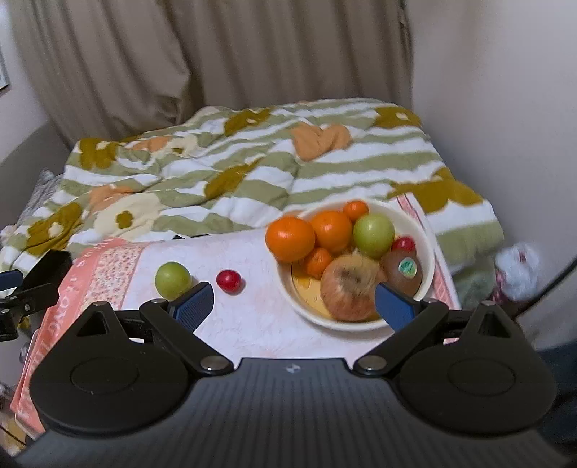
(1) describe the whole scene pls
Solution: A table with a white and pink covering stands in front of a bed with a green, white and brown patterned cover. A round bowl of mixed produce is on the table, with two loose round items to its left. Grey curtains hang behind the bed, and black gripper parts fill the bottom of the frame.
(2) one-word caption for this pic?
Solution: Fruit
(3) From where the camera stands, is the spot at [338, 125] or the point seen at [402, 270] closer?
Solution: the point seen at [402, 270]
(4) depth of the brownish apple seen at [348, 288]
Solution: approx. 25.5 cm
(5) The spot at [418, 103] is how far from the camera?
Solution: approx. 112.4 cm
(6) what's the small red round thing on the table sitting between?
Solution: It's between the loose green round item and the bowl.
